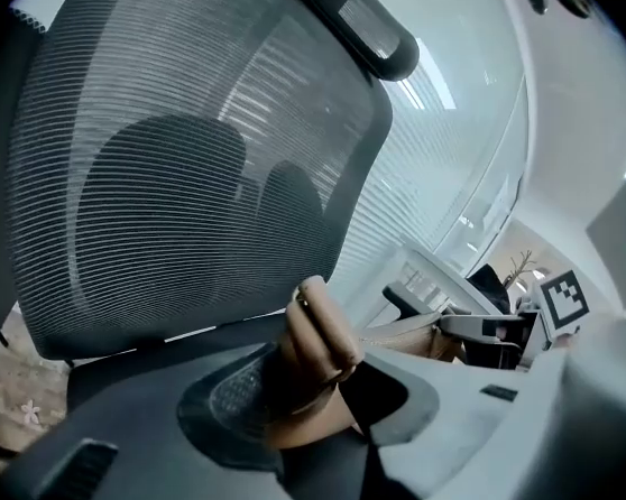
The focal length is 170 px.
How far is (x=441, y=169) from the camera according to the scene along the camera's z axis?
1.717ft

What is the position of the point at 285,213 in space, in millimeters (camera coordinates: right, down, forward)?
(-36, -49, 222)

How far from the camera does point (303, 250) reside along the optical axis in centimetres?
27.5

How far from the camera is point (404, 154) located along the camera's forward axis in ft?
1.411

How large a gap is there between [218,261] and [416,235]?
76.6cm

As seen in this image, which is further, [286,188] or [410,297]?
[410,297]

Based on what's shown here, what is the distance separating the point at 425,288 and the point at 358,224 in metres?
0.370

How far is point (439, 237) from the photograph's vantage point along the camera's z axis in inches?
31.11

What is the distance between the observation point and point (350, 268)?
1.983 feet

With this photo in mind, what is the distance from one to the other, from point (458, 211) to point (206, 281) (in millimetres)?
1096

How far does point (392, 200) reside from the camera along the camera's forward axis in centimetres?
50.9

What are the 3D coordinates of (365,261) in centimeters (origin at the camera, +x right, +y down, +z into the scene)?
(19.7, 4.3, 62.2)

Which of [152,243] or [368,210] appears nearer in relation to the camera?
[152,243]

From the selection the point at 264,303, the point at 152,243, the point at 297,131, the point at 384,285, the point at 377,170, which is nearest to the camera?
the point at 152,243

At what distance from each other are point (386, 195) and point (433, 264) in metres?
0.275

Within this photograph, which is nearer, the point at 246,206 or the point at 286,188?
the point at 246,206

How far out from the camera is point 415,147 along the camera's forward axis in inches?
16.87

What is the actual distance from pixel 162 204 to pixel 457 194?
100.9cm

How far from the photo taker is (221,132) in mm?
130

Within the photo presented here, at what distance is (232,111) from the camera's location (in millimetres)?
132

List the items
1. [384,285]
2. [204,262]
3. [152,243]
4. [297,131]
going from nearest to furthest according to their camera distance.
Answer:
[152,243]
[204,262]
[297,131]
[384,285]

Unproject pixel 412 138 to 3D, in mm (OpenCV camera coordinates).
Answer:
(286, -326, 406)

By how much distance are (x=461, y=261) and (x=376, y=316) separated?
0.950 meters
